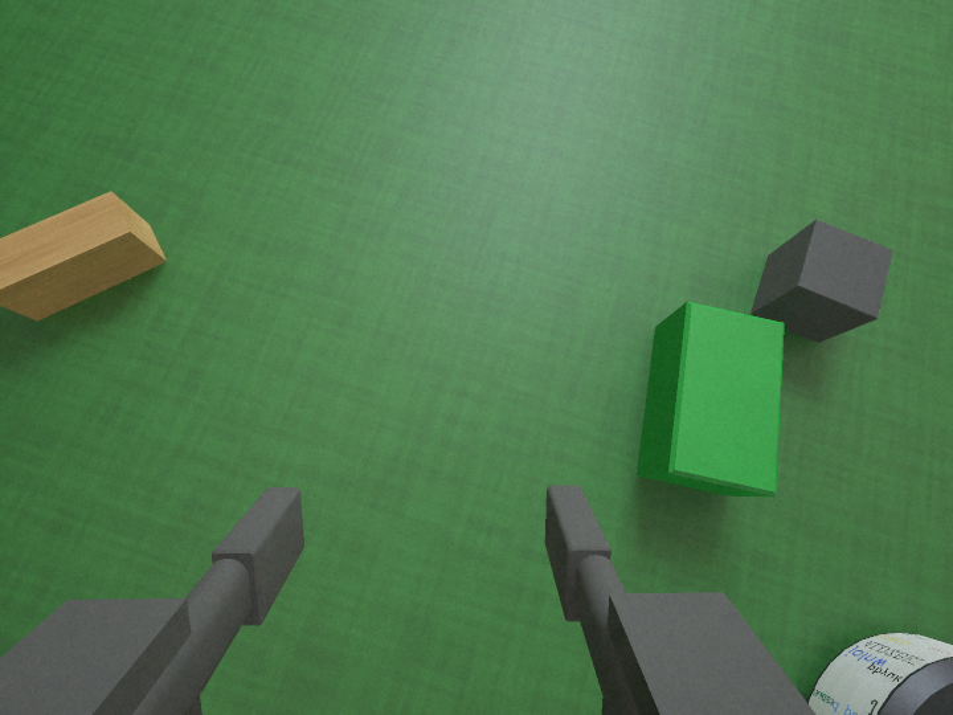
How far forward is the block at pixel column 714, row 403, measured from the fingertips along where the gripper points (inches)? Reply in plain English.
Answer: To be level with the block at pixel column 714, row 403, the gripper must still advance 2.2 in.
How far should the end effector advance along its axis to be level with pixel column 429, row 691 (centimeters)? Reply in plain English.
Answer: Counting only the direction the gripper points, pixel column 429, row 691 is ahead of the jaw tips by 3.8 cm.
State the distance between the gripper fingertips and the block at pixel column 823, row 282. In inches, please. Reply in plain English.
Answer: The distance from the fingertips to the block at pixel column 823, row 282 is 6.8 in.
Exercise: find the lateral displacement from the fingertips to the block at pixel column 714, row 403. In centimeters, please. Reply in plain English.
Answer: The left/right displacement of the block at pixel column 714, row 403 relative to the tool tip is 9.5 cm to the right.
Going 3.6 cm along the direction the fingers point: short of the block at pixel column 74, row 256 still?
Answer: yes
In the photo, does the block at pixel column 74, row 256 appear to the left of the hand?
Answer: yes
